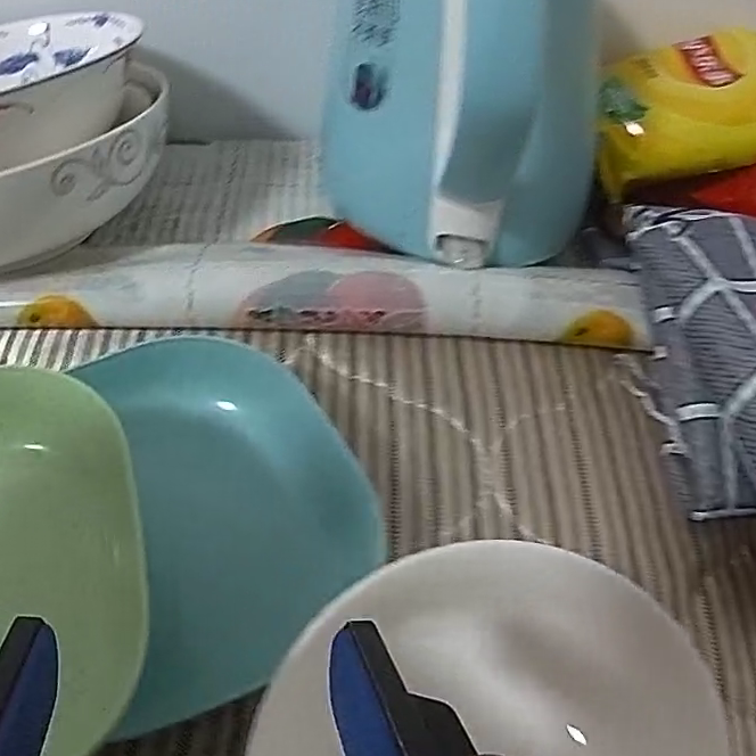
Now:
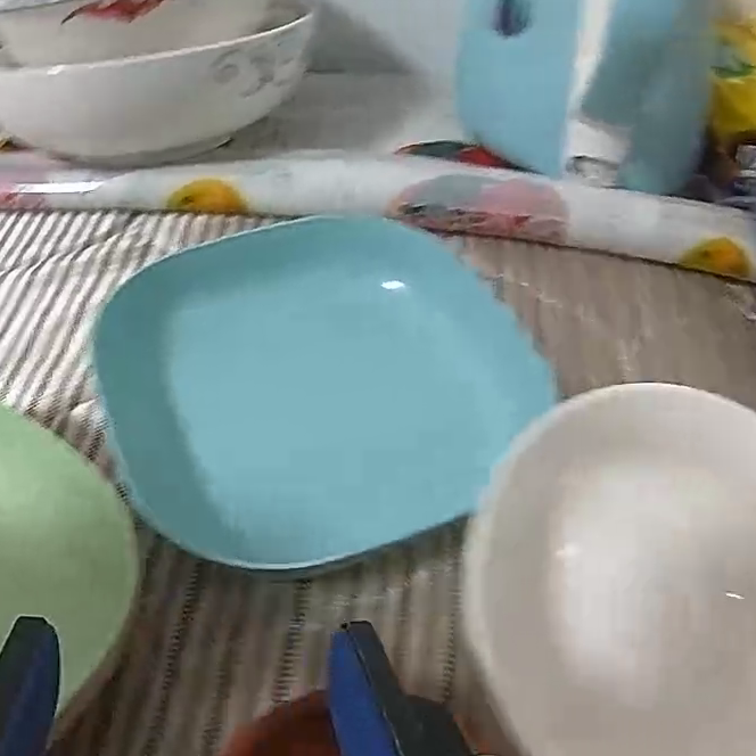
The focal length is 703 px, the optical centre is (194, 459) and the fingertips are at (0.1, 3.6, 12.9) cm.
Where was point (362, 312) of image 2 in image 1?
[201, 441]
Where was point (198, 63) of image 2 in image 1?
[37, 177]
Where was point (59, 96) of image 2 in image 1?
out of view
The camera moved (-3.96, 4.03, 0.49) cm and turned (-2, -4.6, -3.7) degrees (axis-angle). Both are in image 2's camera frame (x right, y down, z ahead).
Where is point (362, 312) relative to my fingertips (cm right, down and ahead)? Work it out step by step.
In image 1: (201, 441)
Lens distortion: small
With the camera's turn undone = (201, 441) rotated by (2, 4.6, 3.7) degrees = (260, 419)
Shift in y = 419 - 312 = 107 px
Pixels from centre = 419 - 459 = -40 px
Depth = (focal length * move down - pixels from centre * move ahead) / shift = (703 * 4.03 - (-40) * 0.49) / 107 = (2833.09 - (-19.6)) / 107 = 2852.69 / 107 = 26.7 cm
Right of the camera ~ 6.6 cm
Down from the camera ~ -5.8 cm
Offset = (right, down, depth) - fingertips = (6.6, -5.8, 26.7) - (0.1, 3.6, 12.9) = (6.5, -9.4, 13.8) cm
Between the fingers? no
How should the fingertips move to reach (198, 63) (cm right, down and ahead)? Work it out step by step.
In image 1: (37, 177)
Lens distortion: too large to triangulate
Depth by eye ~ 27.0 cm
Right of the camera ~ 0.2 cm
Down from the camera ~ -17.2 cm
Offset = (right, down, depth) - fingertips = (0.2, -17.2, 27.0) - (0.1, 3.6, 12.9) = (0.1, -20.8, 14.1) cm
Between the fingers? no
